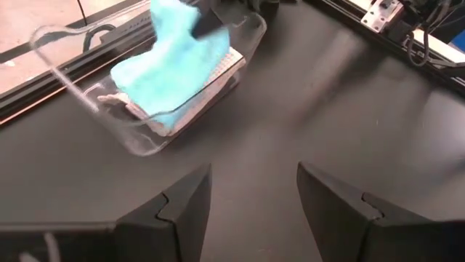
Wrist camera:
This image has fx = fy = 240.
> what correction lines the end effector up with the white towel located at (x=226, y=66)? horizontal and vertical
Report lengths in inches. Round it.
1 in to the left / 1 in up
> What distance along the pointing axis separates the jaws from the white towel located at (x=226, y=66)? Report lengths in inches. Round it.
11 in
